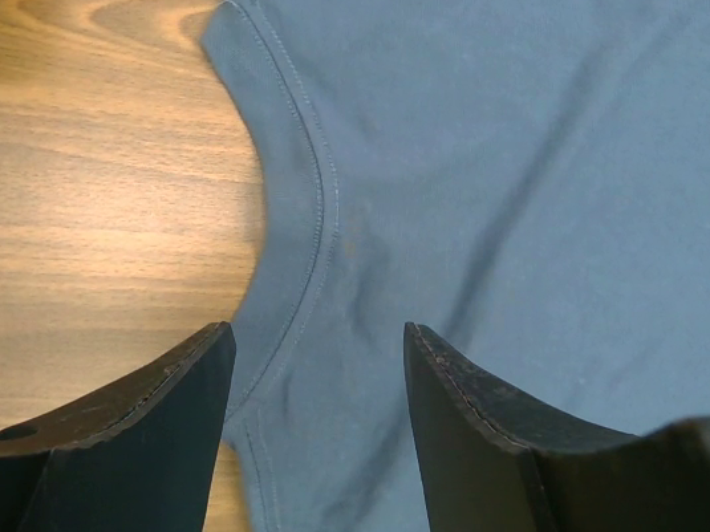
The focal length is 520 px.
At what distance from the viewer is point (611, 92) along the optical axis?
0.896ft

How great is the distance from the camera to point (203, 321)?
228 mm

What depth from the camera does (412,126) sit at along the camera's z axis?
24.8 centimetres

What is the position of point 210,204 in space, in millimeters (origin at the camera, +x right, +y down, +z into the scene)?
(-64, -27, 227)

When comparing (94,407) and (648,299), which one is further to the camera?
(648,299)

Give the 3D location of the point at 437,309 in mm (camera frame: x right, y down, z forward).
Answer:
(40, 21, 253)

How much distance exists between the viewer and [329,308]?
24.0cm

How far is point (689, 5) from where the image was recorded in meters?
0.284

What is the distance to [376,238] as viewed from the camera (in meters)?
0.245

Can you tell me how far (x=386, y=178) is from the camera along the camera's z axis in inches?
9.67

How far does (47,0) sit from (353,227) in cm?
15.9

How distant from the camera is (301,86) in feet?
0.772

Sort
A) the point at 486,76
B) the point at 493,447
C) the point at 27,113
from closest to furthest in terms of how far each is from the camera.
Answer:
the point at 493,447, the point at 27,113, the point at 486,76

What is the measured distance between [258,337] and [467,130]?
14.1 cm

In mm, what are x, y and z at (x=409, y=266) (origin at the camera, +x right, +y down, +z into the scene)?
(26, 0, 249)

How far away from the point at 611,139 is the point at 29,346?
11.56 inches

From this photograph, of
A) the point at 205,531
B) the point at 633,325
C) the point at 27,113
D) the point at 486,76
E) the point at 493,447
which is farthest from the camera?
the point at 633,325

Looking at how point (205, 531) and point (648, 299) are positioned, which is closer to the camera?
point (205, 531)

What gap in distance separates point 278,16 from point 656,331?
251mm

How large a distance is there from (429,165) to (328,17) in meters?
0.082

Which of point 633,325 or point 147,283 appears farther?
point 633,325

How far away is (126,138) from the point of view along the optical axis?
0.218 meters

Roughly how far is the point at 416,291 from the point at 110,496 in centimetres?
19.2
